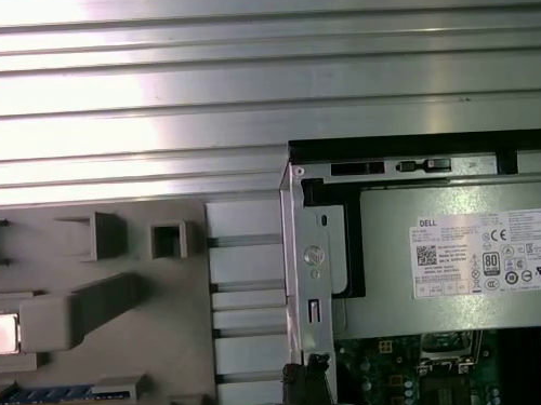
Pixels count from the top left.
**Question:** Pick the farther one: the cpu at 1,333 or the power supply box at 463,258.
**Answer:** The cpu

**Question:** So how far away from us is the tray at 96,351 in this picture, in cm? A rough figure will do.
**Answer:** 37 cm

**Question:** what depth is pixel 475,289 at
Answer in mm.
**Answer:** 219 mm

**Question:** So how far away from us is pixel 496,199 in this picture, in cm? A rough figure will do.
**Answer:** 22 cm

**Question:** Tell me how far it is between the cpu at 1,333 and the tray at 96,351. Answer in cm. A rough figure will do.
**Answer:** 8 cm

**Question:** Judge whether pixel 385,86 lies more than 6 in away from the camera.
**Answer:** Yes

